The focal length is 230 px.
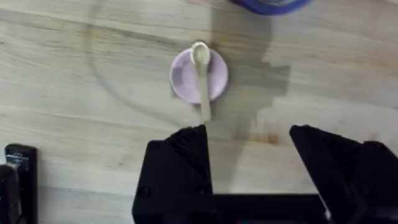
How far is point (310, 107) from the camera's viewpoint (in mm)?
344

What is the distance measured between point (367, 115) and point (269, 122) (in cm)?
15.2

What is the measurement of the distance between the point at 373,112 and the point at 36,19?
0.494 m

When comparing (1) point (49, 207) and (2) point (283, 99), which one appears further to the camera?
(1) point (49, 207)

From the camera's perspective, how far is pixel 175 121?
0.349m

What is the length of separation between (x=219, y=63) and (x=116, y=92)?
6.04 inches

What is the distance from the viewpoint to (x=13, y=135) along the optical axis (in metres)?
0.351

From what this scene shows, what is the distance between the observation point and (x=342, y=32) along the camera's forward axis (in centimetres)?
30.2

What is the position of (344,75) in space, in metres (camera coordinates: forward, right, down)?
(0.326, 0.212, -0.056)

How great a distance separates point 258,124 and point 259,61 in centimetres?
9.8

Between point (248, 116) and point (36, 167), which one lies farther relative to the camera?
point (36, 167)

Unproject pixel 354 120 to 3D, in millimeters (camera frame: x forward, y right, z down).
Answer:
(355, 247, 10)

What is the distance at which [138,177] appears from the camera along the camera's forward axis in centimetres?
38.8

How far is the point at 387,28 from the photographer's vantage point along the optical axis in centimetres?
30.1

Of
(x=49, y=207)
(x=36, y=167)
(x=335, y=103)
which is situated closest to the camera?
(x=335, y=103)

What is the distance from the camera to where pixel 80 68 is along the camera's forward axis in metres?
0.313

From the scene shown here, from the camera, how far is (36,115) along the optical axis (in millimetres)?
339
